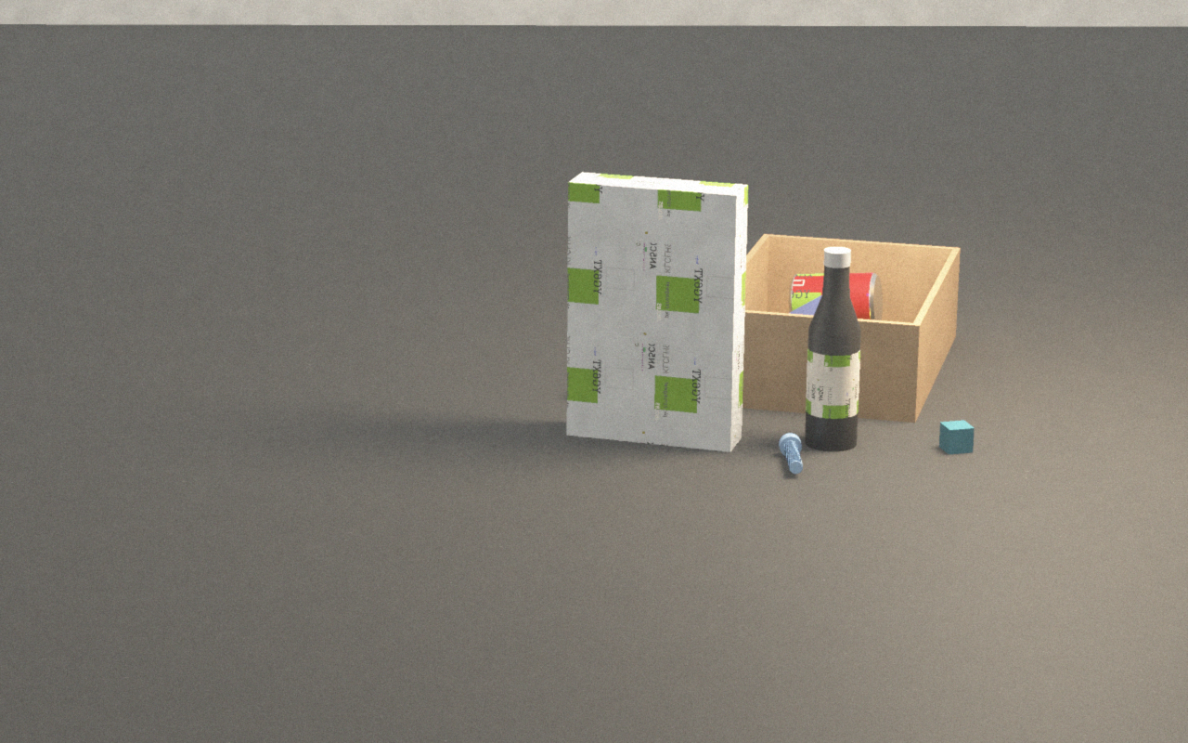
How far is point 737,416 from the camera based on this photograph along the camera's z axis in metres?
3.147

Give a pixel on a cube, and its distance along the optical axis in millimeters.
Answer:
(956, 437), 3126 millimeters

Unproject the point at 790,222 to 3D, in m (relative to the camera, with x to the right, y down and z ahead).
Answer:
(0.300, -0.228, 4.181)

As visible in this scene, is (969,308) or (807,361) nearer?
(807,361)

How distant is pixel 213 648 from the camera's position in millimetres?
2569

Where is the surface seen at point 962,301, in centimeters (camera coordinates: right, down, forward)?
(50.8, -9.6, 375.8)

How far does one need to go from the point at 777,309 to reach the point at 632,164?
0.971 metres

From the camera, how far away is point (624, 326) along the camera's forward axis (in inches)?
123.03

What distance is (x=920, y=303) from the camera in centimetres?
358.4

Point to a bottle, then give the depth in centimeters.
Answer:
(833,360), 310.5 centimeters

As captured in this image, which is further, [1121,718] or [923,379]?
[923,379]

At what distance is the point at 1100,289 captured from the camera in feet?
12.548

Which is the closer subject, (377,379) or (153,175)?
(377,379)

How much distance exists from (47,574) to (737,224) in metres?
0.858

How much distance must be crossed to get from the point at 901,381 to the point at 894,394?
1.9 centimetres

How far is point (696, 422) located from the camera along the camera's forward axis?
3.132 meters

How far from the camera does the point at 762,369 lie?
3.271 meters

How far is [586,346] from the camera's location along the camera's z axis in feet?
10.321

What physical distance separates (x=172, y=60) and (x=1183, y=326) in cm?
245.9
